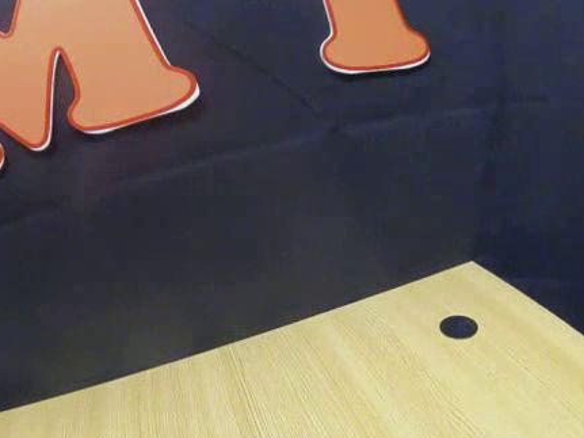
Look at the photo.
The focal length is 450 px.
Could you estimate how far the pale wooden counter at [388, 423] is from the camera?
(1) 65.9 centimetres
(2) 28.6 centimetres
(3) 18.8 centimetres
(4) 43.4 centimetres
Answer: 4
Is the point at [520, 256] or is the point at [39, 254] the farther one from the camera?
(1) the point at [39, 254]
(2) the point at [520, 256]
Answer: 2
The point at [458, 258] — depth?
(1) 146.8 centimetres
(2) 73.1 centimetres
(3) 591.7 centimetres
(4) 294.8 centimetres
Answer: 2
What's the depth of the point at [325, 53] in this frame?
(1) 100.4 centimetres
(2) 51.3 centimetres
Answer: 2
110 centimetres: is the point at [254, 41] farther than that from the camera?
(1) Yes
(2) No
Answer: 2
Is the point at [454, 399] farther from the camera than the point at [34, 383], or is it the other way around?
(1) the point at [34, 383]
(2) the point at [454, 399]
Answer: 1
Estimate the distance that separates the pale wooden counter at [388, 423] and the point at [458, 258].
(1) 39.2 centimetres
(2) 19.0 centimetres
(3) 167.2 centimetres
(4) 81.0 centimetres
Answer: 1
Determine the distance from the point at [520, 256] to the point at [254, 41].
(1) 28.1 centimetres
(2) 95.4 centimetres
(3) 63.5 centimetres
(4) 42.2 centimetres
Answer: 3
